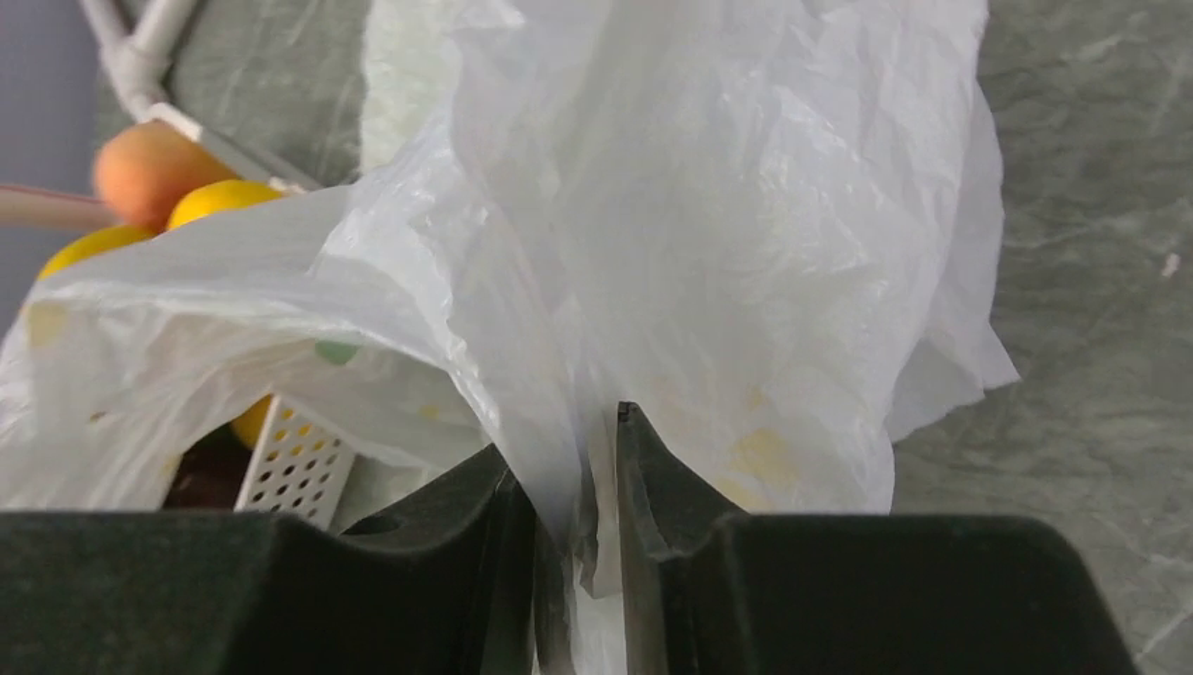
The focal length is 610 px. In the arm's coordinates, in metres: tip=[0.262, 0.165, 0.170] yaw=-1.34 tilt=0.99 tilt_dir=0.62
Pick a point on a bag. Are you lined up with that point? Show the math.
Bag: pixel (733, 211)
Spot straight below the gripper: (769, 378)
Offset right in the picture ≈ 0.012 m (measured in the arm's xy plane; from this camera angle, the point appears left of the landing spot)
Offset up in the picture ≈ 0.062 m
Picture right, in the arm's axes = (cos(yaw), sin(yaw)) = (cos(-1.34), sin(-1.34)) = (0.229, -0.973)
Picture up, in the arm's axes = (-sin(yaw), cos(yaw)) = (0.973, 0.229)
Move = offset right × picture right + offset up × picture up = 0.012 × (0.229, -0.973) + 0.062 × (0.973, 0.229) = (0.063, 0.003) m
New position = tip + move = (0.262, 0.165) + (0.063, 0.003) = (0.325, 0.168) m
Distance to move = √(0.063² + 0.003²) = 0.063 m
Lined up (within 0.02 m)? 0.063 ≥ 0.02, so no
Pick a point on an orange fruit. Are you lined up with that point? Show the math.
Orange fruit: pixel (147, 169)
Spot straight below the gripper: (769, 378)
Offset right in the picture ≈ -0.336 m
Offset up in the picture ≈ 0.120 m
Picture right, in the arm's axes = (cos(yaw), sin(yaw)) = (cos(-1.34), sin(-1.34)) = (0.229, -0.973)
Picture up, in the arm's axes = (-sin(yaw), cos(yaw)) = (0.973, 0.229)
Move = offset right × picture right + offset up × picture up = -0.336 × (0.229, -0.973) + 0.120 × (0.973, 0.229) = (0.040, 0.354) m
New position = tip + move = (0.262, 0.165) + (0.040, 0.354) = (0.302, 0.519) m
Distance to move = √(0.040² + 0.354²) = 0.356 m
Lined up (within 0.02 m)? 0.356 ≥ 0.02, so no
